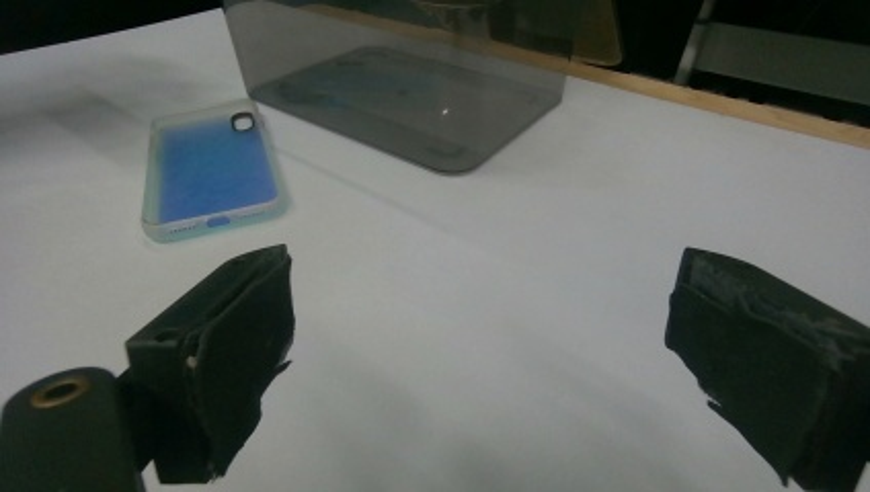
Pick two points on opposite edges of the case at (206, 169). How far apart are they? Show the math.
Real span ≈ 7.8 cm
Edge pixels: (147, 183), (273, 155)
Span in the image = √((273 - 147)² + (183 - 155)²) = 129 px
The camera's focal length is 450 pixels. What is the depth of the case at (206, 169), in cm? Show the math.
Distance = focal length · real span / span in the image = 450 · 7.8 / 129 = 27.2 cm
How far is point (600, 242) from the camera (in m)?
0.236
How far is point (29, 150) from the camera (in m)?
0.306
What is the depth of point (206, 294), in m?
0.072
